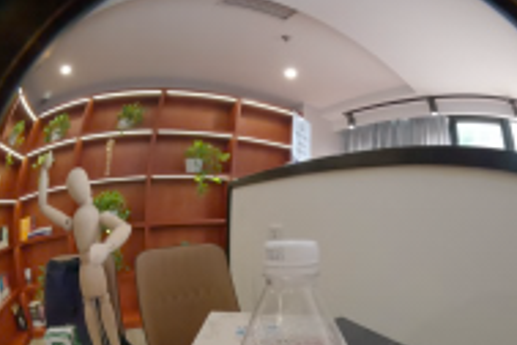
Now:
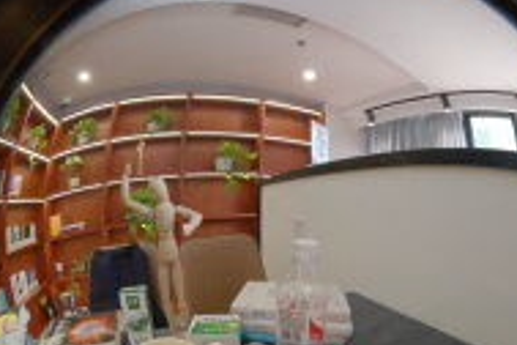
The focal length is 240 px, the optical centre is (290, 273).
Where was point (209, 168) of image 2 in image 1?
[178, 169]
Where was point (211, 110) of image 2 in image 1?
[185, 108]
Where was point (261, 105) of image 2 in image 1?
[236, 104]
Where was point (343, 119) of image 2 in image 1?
[321, 121]
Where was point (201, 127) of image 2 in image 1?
[172, 125]
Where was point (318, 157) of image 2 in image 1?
[299, 154]
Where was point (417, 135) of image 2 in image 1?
[399, 139]
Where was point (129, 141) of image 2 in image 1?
[100, 138]
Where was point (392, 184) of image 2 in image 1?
[398, 187]
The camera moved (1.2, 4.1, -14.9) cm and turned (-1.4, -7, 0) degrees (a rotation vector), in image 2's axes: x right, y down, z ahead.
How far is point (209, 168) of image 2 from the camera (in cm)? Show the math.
In image 1: (178, 169)
Lens distortion: too large to triangulate
Depth by eye ≈ 218.0 cm
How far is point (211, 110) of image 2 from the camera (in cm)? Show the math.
In image 1: (185, 108)
Lens distortion: too large to triangulate
Depth by eye ≈ 201.3 cm
